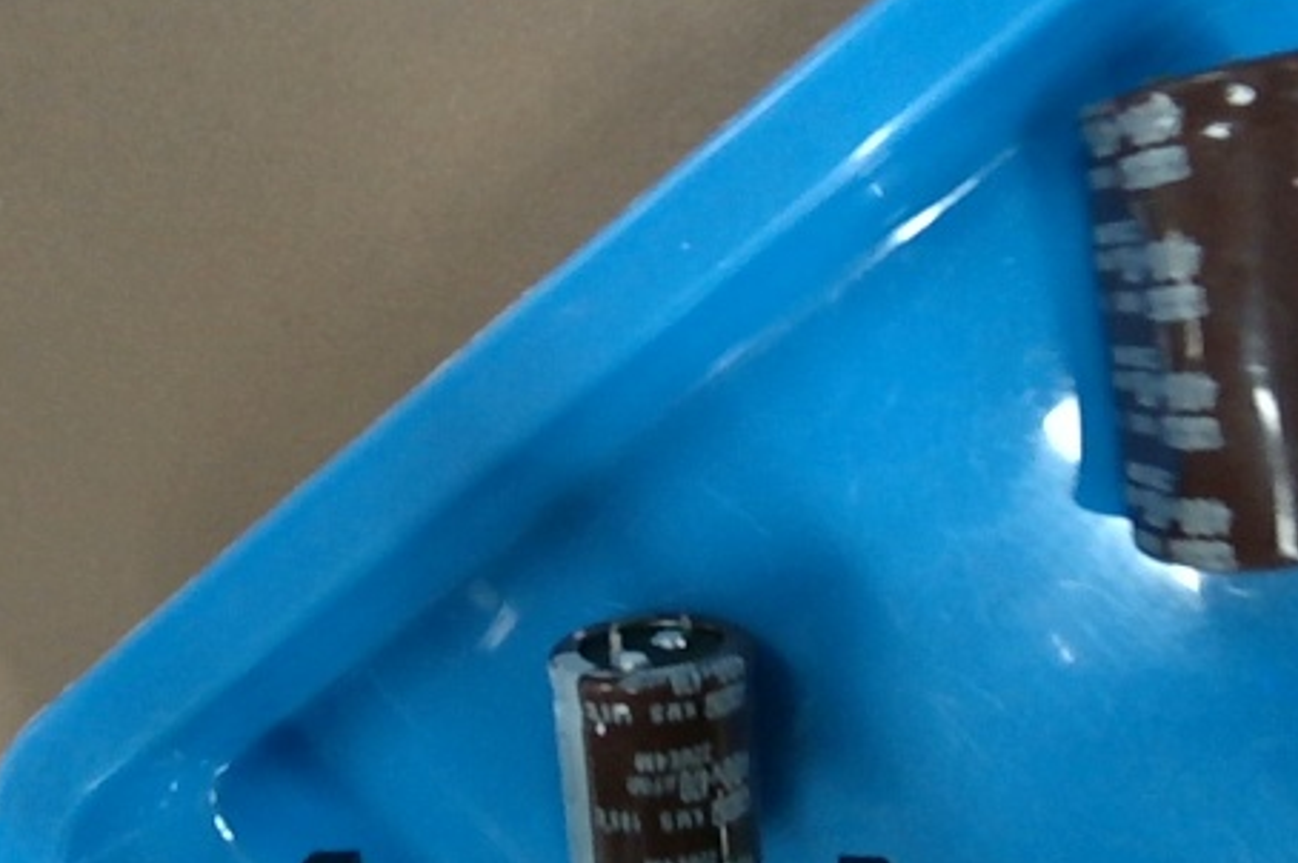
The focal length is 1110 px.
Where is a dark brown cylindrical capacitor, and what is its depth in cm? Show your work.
Position in the image: (1225, 267)
Opposite edges: (1207, 73), (1253, 568)
Apparent size = √((1253 - 1207)² + (568 - 73)²) = 497 px
Physical size ≈ 6.0 cm
Distance = focal length × physical size / apparent size = 1110 × 6.0 / 497 = 13.4 cm
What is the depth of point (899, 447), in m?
0.165
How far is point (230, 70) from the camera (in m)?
0.165
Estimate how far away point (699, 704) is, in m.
0.153
